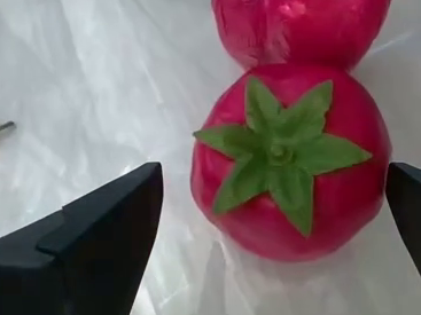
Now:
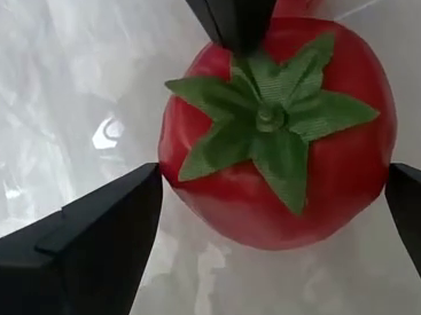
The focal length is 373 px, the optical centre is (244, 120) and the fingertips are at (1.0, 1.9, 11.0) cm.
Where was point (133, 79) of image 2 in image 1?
[170, 152]
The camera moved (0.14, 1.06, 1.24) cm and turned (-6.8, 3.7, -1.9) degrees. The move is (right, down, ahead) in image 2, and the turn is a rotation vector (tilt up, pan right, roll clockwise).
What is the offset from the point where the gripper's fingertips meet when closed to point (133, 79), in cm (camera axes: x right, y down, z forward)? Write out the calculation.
In image 1: (170, 152)
Lens distortion: small
Corrected for the turn = (170, 152) rotated by (6.8, -3.7, 1.9) degrees = (145, 105)
Parallax in y = 105 - 79 = 26 px
Pixels from centre = 105 - 120 = -15 px
Depth = (focal length × move down - pixels from centre × move ahead) / parallax = (373 × 1.06 - (-15) × 1.24) / 26 = (395.38 - (-18.6)) / 26 = 413.98 / 26 = 15.9 cm
Right of the camera = (x - centre x) × depth / focal length = (133 - 244) × 15.9 / 373 = -4.7 cm
Down from the camera = (y - centre y) × depth / focal length = (79 - 120) × 15.9 / 373 = -1.7 cm
Offset = (right, down, depth) - fingertips = (-4.7, -1.7, 15.9) - (1.0, 1.9, 11.0) = (-5.7, -3.6, 4.9) cm
Would the fingertips close on that exact spot? no
